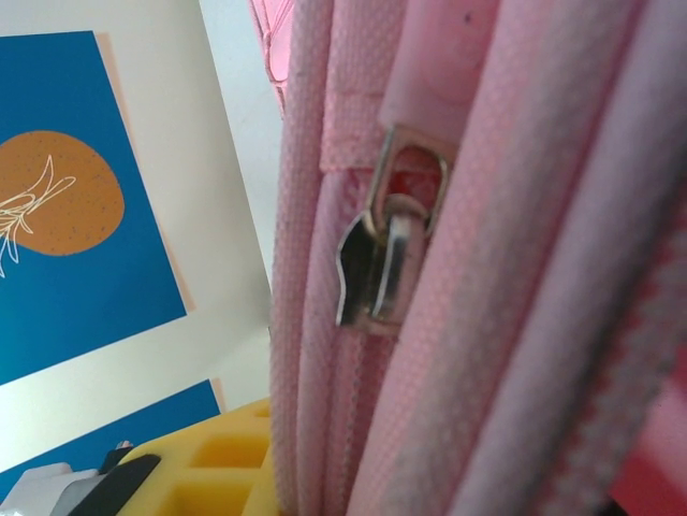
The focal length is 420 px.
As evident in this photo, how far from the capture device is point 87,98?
546 millimetres

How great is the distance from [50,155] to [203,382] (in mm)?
410

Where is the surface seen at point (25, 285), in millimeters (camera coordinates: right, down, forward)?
(-416, 38, 550)

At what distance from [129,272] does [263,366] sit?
0.291 metres

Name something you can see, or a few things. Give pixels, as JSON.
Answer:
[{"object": "metal zip slider", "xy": [384, 269]}]

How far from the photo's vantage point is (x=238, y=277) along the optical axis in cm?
70.3

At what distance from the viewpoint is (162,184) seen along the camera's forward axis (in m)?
0.613

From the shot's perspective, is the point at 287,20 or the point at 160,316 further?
the point at 160,316

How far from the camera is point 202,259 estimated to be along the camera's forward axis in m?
0.665

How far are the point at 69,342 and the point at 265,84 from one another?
0.453m

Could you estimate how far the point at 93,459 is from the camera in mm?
637

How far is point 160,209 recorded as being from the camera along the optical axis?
24.33 inches

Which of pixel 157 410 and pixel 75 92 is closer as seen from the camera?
pixel 75 92

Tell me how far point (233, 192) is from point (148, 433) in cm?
40.7

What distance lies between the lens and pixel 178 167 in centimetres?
61.9

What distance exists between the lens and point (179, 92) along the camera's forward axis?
60.0 centimetres

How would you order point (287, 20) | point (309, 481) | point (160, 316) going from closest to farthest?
1. point (309, 481)
2. point (287, 20)
3. point (160, 316)

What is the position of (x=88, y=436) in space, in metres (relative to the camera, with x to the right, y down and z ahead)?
(-0.379, 0.272, 0.627)
